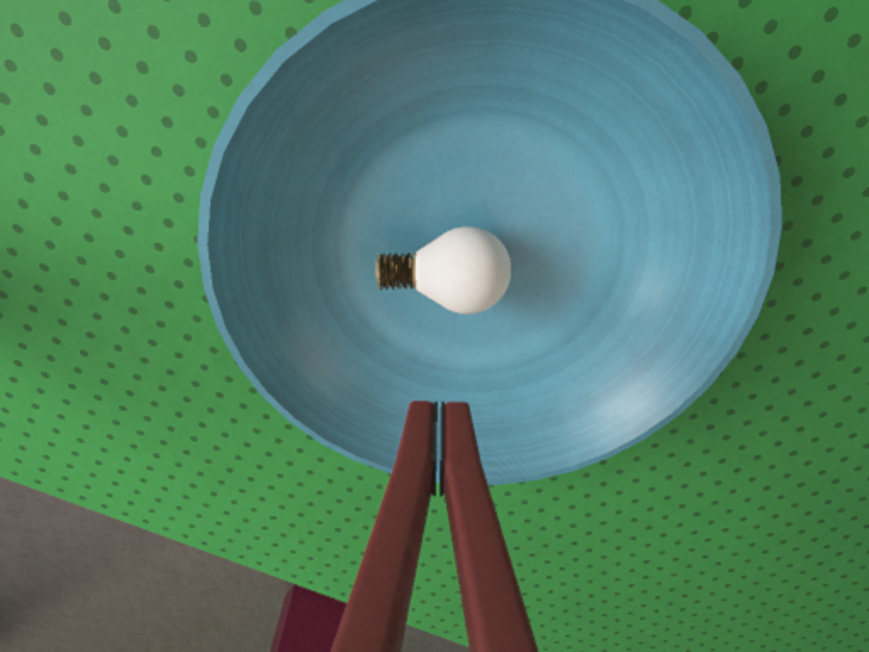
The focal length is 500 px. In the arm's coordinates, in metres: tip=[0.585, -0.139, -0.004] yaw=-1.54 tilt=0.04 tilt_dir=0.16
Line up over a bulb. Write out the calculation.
Bulb: pixel (452, 270)
Spot straight below the gripper: (442, 291)
Error right in the picture ≈ 0.003 m
Error up in the picture ≈ 0.008 m
Picture right, in the arm's axes = (cos(yaw), sin(yaw)) = (cos(-1.54), sin(-1.54)) = (0.031, -1.000)
Picture up, in the arm's axes = (-sin(yaw), cos(yaw)) = (1.000, 0.031)
Move = error right × picture right + error up × picture up = 0.003 × (0.031, -1.000) + 0.008 × (1.000, 0.031) = (0.008, -0.003) m
Goal = tip + move = (0.585, -0.139) + (0.008, -0.003) = (0.593, -0.142) m
Length of the move = √(0.008² + (-0.003)²) = 0.009 m
Lined up to begin with (within 0.02 m)? 0.009 < 0.02, so yes
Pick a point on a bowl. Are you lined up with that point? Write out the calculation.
Bowl: pixel (527, 155)
Spot straight below the gripper: (442, 291)
Error right in the picture ≈ 0.028 m
Error up in the picture ≈ 0.038 m
Picture right, in the arm's axes = (cos(yaw), sin(yaw)) = (cos(-1.54), sin(-1.54)) = (0.031, -1.000)
Picture up, in the arm's axes = (-sin(yaw), cos(yaw)) = (1.000, 0.031)
Move = error right × picture right + error up × picture up = 0.028 × (0.031, -1.000) + 0.038 × (1.000, 0.031) = (0.039, -0.027) m
Goal = tip + move = (0.585, -0.139) + (0.039, -0.027) = (0.624, -0.166) m
Length of the move = √(0.039² + (-0.027)²) = 0.047 m
Lined up (within 0.02 m)? 0.047 ≥ 0.02, so no
